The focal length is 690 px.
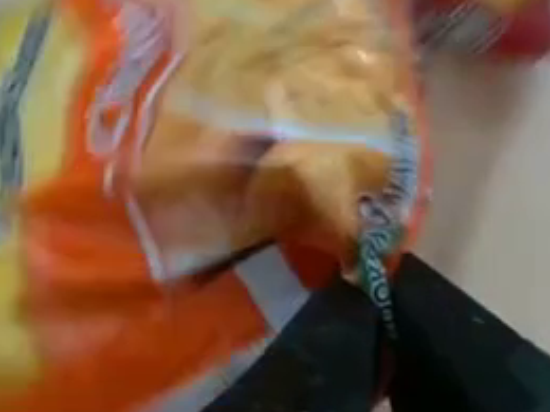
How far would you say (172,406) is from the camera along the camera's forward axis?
3.90 inches

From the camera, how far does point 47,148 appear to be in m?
0.113

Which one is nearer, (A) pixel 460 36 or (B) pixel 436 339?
(B) pixel 436 339

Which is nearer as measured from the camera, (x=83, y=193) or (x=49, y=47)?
(x=83, y=193)

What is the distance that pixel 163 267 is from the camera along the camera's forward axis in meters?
0.098

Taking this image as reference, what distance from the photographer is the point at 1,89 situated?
129 mm

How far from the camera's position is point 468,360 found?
70 millimetres

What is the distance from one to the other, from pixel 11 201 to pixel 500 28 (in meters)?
0.151

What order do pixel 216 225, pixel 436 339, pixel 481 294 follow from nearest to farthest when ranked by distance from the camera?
pixel 436 339 → pixel 216 225 → pixel 481 294

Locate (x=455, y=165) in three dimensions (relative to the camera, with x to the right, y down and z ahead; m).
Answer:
(0.050, -0.011, 0.186)

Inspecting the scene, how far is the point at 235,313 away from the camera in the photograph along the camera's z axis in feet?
0.318

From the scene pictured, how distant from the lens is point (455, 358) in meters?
0.070

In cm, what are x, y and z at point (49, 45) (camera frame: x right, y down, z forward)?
(-4.3, -3.1, 13.1)

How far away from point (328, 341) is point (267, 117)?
0.035 metres

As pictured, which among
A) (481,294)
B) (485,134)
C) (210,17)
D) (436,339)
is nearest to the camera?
(436,339)

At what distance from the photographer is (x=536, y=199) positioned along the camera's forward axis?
0.181 metres

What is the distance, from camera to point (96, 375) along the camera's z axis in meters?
0.100

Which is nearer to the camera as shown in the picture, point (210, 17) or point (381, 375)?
point (381, 375)

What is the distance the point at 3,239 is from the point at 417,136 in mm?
65

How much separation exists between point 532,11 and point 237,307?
0.477ft

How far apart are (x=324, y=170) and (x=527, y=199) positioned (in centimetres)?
11.0

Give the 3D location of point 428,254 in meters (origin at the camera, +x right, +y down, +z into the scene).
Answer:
(0.038, 0.012, 0.169)
